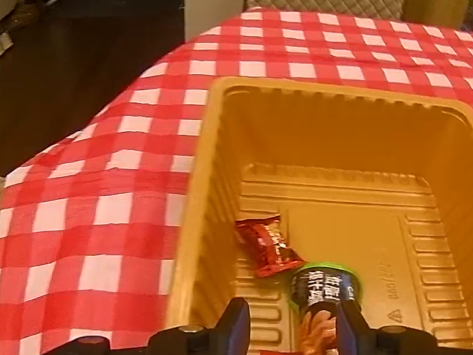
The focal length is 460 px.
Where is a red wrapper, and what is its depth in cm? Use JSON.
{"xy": [264, 240], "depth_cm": 29.8}
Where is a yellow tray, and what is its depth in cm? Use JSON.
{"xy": [393, 187], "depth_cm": 37.5}
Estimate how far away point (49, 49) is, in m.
2.062
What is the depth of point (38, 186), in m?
0.342
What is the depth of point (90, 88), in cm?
181.3
